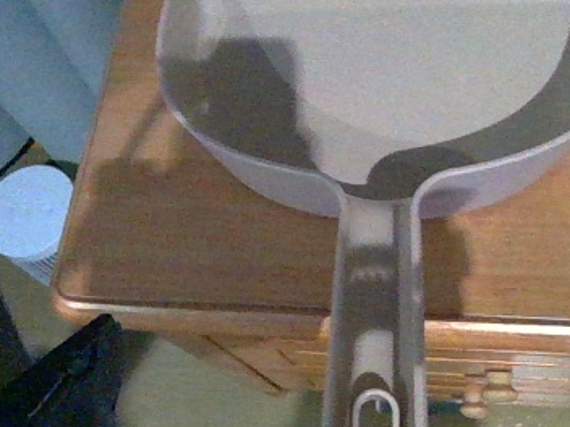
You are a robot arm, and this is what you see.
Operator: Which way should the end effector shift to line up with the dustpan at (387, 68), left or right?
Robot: right
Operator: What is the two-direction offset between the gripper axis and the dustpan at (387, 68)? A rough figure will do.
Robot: right by 26 mm, down by 36 mm
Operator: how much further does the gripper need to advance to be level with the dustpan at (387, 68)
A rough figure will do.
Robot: 250 mm
